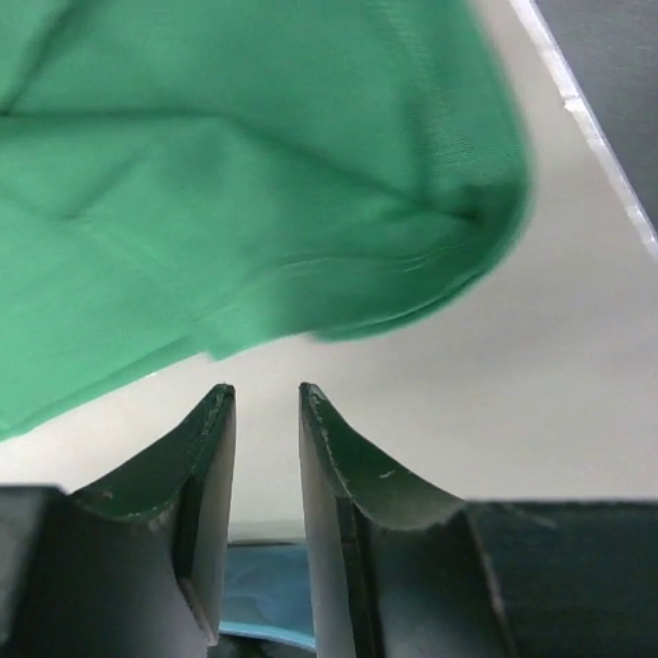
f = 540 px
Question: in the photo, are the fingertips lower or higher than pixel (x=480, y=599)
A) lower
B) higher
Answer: B

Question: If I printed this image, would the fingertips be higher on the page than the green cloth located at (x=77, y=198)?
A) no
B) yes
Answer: A

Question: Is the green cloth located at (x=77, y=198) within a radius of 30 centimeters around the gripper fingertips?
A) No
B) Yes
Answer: B

